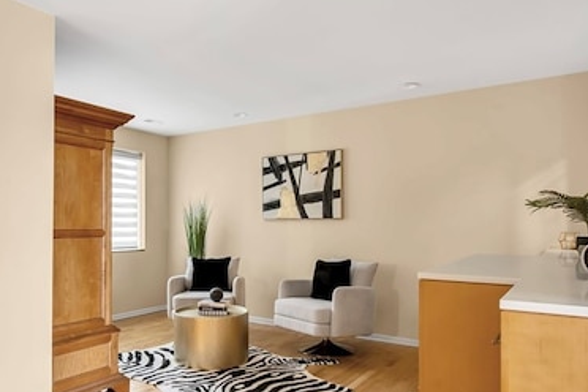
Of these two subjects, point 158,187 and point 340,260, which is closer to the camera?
point 340,260

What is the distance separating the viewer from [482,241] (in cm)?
471

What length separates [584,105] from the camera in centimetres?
444

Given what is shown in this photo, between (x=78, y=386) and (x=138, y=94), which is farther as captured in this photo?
(x=138, y=94)

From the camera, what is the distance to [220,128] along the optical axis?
20.5 feet

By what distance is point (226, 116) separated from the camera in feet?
18.3

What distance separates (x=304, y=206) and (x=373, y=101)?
1330 millimetres

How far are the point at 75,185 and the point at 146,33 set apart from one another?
43.6 inches

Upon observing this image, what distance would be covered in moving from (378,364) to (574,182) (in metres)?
2.23

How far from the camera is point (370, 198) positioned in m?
5.27

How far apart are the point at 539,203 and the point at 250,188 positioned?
11.7 feet

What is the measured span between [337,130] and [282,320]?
218 centimetres

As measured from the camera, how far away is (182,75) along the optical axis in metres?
4.03

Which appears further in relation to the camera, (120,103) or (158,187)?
(158,187)

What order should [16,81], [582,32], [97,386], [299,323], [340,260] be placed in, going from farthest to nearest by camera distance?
[340,260] > [299,323] > [582,32] > [97,386] > [16,81]

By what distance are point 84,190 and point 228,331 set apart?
160 cm

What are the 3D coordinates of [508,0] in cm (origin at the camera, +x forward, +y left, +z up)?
(302, -117, 108)

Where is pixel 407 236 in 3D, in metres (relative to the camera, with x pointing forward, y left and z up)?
(5.05, -1.10, -0.42)

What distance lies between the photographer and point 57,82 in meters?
4.15

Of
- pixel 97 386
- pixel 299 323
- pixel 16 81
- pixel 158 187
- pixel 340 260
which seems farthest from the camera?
pixel 158 187

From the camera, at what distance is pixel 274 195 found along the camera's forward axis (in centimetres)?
578

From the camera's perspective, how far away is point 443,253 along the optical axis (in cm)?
487

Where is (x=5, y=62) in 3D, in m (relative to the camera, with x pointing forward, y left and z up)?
(2.48, 1.57, 0.73)
